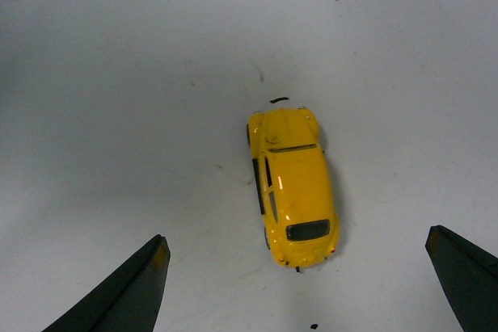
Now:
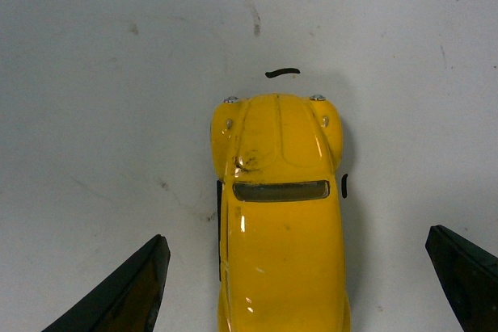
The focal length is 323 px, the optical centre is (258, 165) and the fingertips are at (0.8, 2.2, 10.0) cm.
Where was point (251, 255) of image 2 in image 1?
[285, 182]
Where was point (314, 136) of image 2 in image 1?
[304, 123]
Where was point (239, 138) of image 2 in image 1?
[266, 128]
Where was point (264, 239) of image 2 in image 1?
[288, 171]
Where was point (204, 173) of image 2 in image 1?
[242, 158]
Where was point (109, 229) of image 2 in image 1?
[190, 195]
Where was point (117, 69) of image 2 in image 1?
[185, 105]
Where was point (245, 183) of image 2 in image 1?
[273, 148]
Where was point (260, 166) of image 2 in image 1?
[279, 140]
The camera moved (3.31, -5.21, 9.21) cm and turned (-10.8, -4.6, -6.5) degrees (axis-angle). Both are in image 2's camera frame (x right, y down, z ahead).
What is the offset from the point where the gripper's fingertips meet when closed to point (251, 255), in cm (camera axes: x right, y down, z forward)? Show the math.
In image 1: (285, 182)
Lens distortion: small
Without the rotation = (285, 182) rotated by (10.8, 4.6, 6.5) degrees = (313, 125)
Parallax in y = 125 - 255 = -130 px
Pixels from centre = 125 - 165 = -40 px
Depth = (focal length * move down - pixels from centre * move ahead) / parallax = (323 * (-5.21) - (-40) * 9.21) / (-130) = (-1682.83 - (-368.4)) / (-130) = -1314.43 / (-130) = 10.1 cm
Right of the camera = (x - centre x) * depth / focal length = (251 - 258) * 10.1 / 323 = -0.2 cm
Down from the camera = (y - centre y) * depth / focal length = (255 - 165) * 10.1 / 323 = 2.8 cm
From the fingertips = (right, down, depth) - fingertips = (-0.2, 2.8, 10.1) - (0.8, 2.2, 10.0) = (-1.0, 0.6, 0.1) cm
Between the fingers? yes
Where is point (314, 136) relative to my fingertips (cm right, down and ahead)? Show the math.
In image 1: (304, 123)
Lens distortion: small
Without the rotation = (304, 123) rotated by (10.8, 4.6, 6.5) degrees = (342, 65)
Parallax in y = 65 - 136 = -71 px
Pixels from centre = 65 - 165 = -100 px
Depth = (focal length * move down - pixels from centre * move ahead) / parallax = (323 * (-5.21) - (-100) * 9.21) / (-71) = (-1682.83 - (-921)) / (-71) = -761.83 / (-71) = 10.7 cm
Right of the camera = (x - centre x) * depth / focal length = (314 - 258) * 10.7 / 323 = 1.9 cm
Down from the camera = (y - centre y) * depth / focal length = (136 - 165) * 10.7 / 323 = -1.0 cm
From the fingertips = (right, down, depth) - fingertips = (1.9, -1.0, 10.7) - (0.8, 2.2, 10.0) = (1.1, -3.2, 0.7) cm
Between the fingers? no
